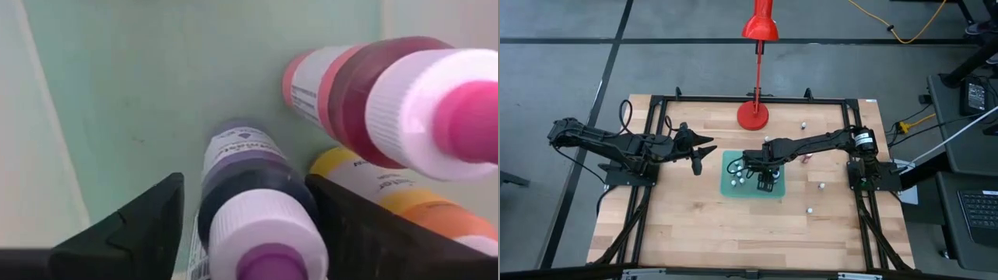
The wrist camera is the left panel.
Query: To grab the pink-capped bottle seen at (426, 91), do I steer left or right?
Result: right
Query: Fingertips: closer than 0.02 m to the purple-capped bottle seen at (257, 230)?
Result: No
